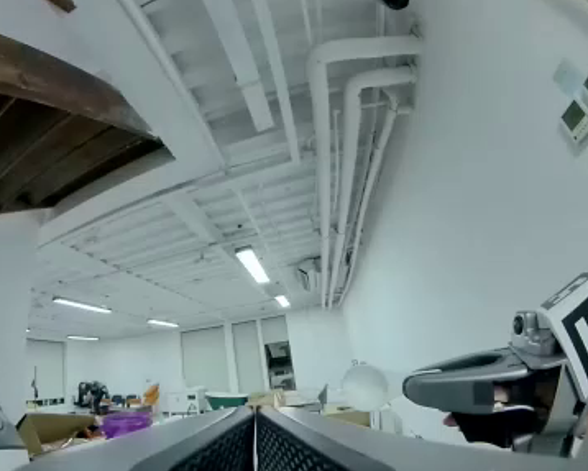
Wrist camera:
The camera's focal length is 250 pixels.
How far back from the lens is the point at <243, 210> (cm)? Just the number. 250.4
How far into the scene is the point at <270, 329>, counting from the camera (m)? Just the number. 4.956
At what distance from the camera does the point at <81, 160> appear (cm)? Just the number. 117.9
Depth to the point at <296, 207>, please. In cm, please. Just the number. 265.3
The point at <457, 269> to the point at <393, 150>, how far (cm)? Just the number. 101.4
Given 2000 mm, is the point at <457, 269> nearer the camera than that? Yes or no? yes
